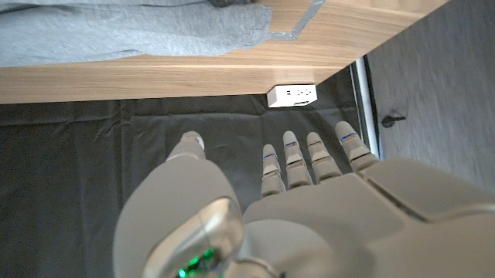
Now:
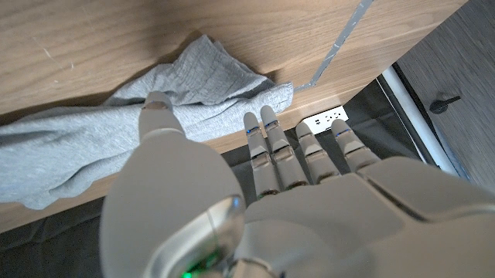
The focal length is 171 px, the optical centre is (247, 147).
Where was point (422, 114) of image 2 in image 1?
[374, 122]
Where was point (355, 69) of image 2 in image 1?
[337, 38]
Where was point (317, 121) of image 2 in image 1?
[288, 92]
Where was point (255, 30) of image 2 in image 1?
out of view
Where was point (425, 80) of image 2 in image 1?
[386, 95]
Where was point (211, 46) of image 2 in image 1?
out of view
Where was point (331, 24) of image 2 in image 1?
out of view
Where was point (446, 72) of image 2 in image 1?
[403, 93]
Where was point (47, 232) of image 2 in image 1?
out of view
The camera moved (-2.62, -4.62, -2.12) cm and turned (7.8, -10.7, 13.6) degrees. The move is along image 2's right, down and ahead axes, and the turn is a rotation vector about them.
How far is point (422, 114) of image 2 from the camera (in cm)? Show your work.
Match in image 1: (374, 122)
Lens distortion: small
With the camera's turn undone = (374, 122) rotated by (-7.8, 10.7, -13.6) degrees = (419, 106)
Parallax in y = 106 − 114 = -8 px, too small to triangulate
Estimated depth ≈ 125.4 cm
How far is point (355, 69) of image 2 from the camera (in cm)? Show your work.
Match in image 1: (337, 38)
Lens distortion: small, but non-square pixels can throw off triangulation
Estimated depth ≈ 33.5 cm
